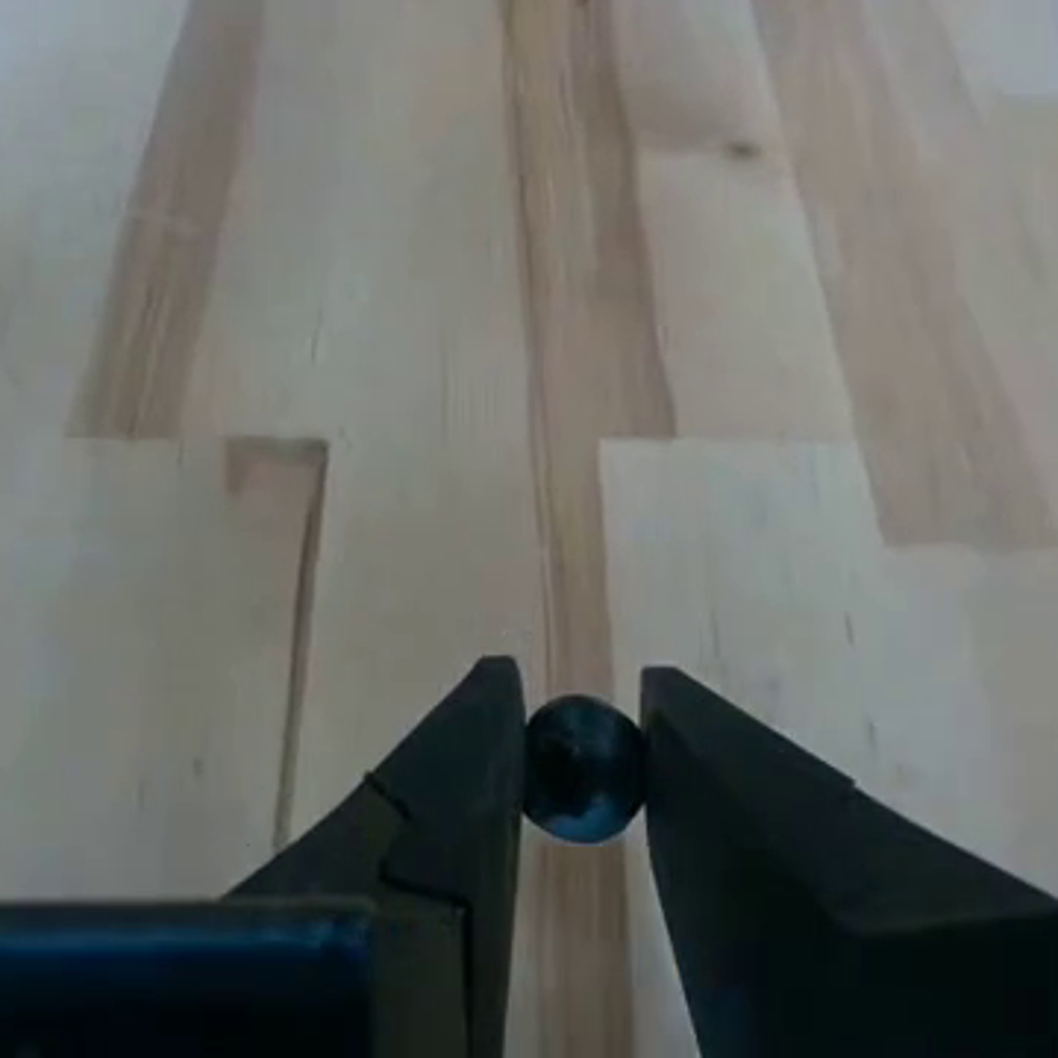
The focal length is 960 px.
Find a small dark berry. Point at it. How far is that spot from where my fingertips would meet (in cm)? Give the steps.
Where the fingertips would meet: at (581, 704), depth ≈ 11.0 cm
Small dark berry: at (583, 765), depth ≈ 9.5 cm
Ahead = object depth - fingertip depth = 9.5 - 11.0 = -1.5 cm
Right of the fingertips ≈ -0.1 cm
Down from the fingertips ≈ 0.4 cm
Straight-line distance = sqrt(ahead^2 + right^2 + down^2) = sqrt((-1.5)^2 + (-0.1)^2 + 0.4^2) = 1.6 cm
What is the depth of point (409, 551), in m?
0.145
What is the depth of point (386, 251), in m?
0.177
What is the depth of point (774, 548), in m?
0.146
